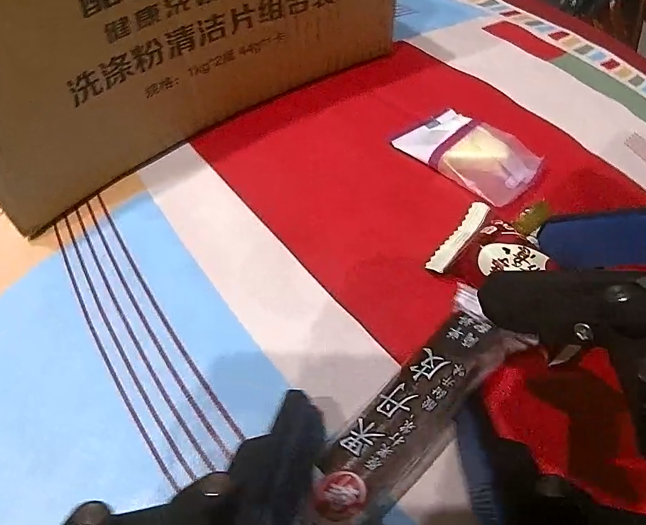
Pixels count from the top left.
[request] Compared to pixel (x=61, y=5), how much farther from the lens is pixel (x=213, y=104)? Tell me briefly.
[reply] Approximately 8.1 cm.
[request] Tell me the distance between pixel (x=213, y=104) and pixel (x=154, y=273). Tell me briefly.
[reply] Close to 9.0 cm.
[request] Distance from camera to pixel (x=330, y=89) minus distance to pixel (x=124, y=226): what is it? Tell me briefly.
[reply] by 5.0 cm
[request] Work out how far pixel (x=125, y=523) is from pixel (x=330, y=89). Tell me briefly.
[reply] They're about 21.8 cm apart.
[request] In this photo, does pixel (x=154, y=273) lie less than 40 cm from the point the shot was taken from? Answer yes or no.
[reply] Yes
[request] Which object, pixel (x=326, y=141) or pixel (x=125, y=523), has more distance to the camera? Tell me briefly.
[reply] Pixel (x=326, y=141) is further.
